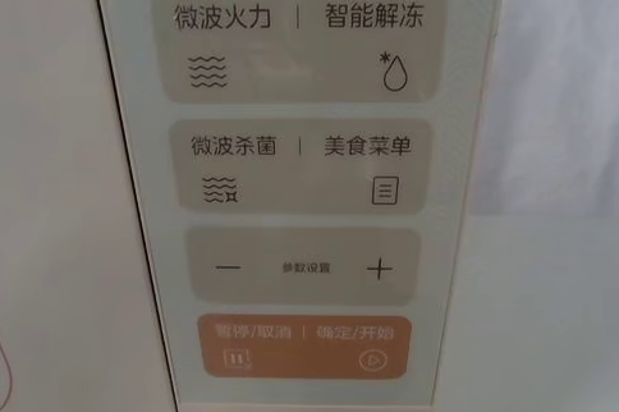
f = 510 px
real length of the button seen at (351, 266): 5.8 centimeters
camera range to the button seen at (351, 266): 12.8 centimeters
